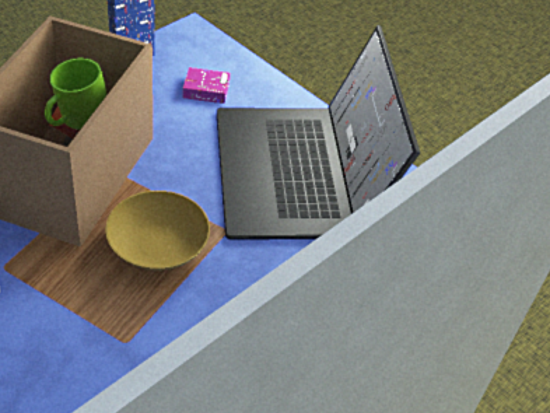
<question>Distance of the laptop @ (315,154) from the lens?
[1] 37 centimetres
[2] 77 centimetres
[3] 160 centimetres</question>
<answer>[3]</answer>
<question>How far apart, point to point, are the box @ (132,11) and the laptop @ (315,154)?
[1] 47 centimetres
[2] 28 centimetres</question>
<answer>[1]</answer>
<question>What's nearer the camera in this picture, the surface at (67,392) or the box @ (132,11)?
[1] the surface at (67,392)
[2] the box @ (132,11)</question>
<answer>[1]</answer>
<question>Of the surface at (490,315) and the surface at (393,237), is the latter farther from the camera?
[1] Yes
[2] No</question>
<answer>[2]</answer>
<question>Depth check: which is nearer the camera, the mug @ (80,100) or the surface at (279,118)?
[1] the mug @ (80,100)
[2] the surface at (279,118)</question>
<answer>[1]</answer>
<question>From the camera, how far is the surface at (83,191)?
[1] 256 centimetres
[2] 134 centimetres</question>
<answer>[2]</answer>
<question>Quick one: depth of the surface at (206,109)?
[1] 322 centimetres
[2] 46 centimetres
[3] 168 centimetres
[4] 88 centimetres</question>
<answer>[3]</answer>
